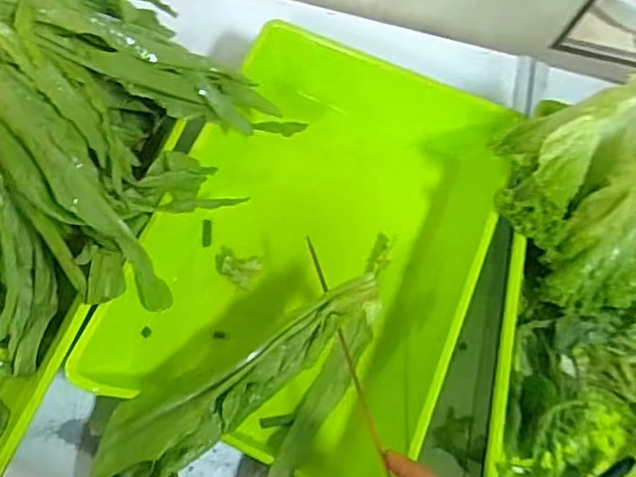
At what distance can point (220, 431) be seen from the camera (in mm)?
461

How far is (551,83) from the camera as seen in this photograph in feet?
2.362

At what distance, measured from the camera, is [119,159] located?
485mm

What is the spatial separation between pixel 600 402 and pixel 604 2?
481 mm

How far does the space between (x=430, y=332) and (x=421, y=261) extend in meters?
0.084

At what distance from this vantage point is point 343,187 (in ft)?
2.010

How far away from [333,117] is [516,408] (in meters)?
0.309

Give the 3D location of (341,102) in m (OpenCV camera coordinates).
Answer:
(0.018, -0.136, 0.630)

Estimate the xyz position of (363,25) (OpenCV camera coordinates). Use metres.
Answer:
(0.046, -0.242, 0.726)

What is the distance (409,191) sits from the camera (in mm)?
618

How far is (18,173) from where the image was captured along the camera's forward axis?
1.422ft

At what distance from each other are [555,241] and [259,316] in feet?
0.837

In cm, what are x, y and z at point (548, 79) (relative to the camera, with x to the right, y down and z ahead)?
(23.5, -16.9, 72.2)

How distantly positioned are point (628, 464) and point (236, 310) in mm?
330

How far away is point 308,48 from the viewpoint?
0.617 metres

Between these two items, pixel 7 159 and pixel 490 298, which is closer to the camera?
pixel 7 159

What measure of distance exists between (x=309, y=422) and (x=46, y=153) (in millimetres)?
298

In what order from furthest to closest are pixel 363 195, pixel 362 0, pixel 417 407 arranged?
pixel 362 0, pixel 363 195, pixel 417 407

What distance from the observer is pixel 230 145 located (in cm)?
59.3

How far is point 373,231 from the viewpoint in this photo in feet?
1.960

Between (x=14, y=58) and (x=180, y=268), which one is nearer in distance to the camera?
(x=14, y=58)

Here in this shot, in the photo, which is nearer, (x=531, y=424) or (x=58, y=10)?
(x=58, y=10)

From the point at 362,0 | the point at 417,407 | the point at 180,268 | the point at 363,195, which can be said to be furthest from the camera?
the point at 362,0
